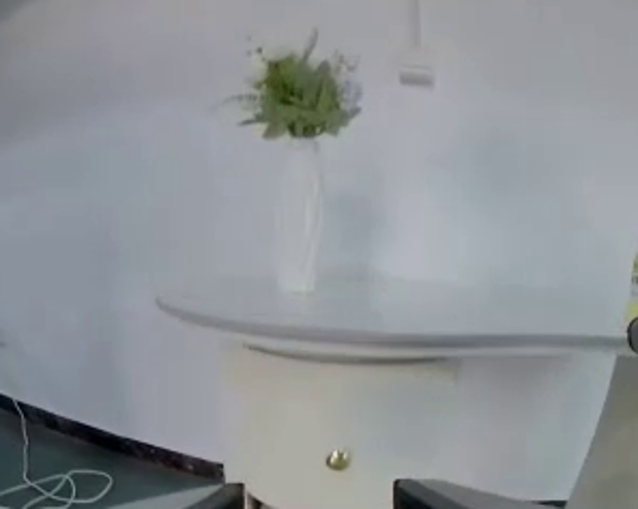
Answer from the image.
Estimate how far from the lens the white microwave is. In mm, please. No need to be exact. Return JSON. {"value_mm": null}
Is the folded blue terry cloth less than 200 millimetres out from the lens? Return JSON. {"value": null}
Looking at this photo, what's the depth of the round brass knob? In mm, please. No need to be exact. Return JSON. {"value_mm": 317}
